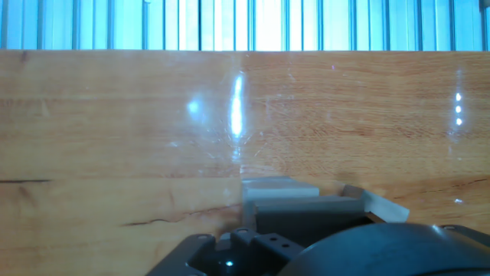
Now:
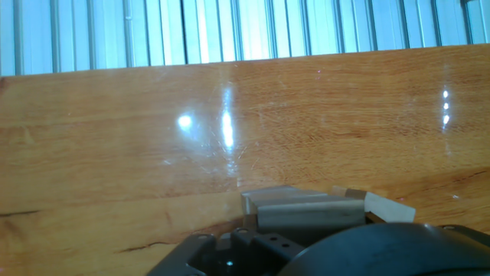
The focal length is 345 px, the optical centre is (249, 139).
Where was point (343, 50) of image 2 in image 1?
[355, 47]
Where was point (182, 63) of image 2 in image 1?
[196, 48]
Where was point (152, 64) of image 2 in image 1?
[167, 48]
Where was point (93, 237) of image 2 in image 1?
[99, 209]
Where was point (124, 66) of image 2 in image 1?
[139, 47]
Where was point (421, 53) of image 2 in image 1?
[433, 56]
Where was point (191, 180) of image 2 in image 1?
[195, 163]
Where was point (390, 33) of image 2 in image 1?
[404, 33]
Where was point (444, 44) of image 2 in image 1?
[458, 48]
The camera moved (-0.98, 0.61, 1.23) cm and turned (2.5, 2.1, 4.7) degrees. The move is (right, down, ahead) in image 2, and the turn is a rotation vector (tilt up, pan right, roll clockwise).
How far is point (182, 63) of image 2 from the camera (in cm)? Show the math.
Match in image 1: (196, 48)
Lens distortion: small
With the camera's turn undone = (196, 48) rotated by (-2.5, -2.1, -4.7) degrees = (177, 68)
Parallax in x = 177 - 182 = -5 px, too small to triangulate
Depth: about 44.5 cm
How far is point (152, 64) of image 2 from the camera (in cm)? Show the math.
Match in image 1: (167, 48)
Lens distortion: small
With the camera's turn undone = (167, 48) rotated by (-2.5, -2.1, -4.7) degrees = (148, 71)
Parallax in y = 71 - 64 = 7 px, too small to triangulate
Depth: about 44.2 cm
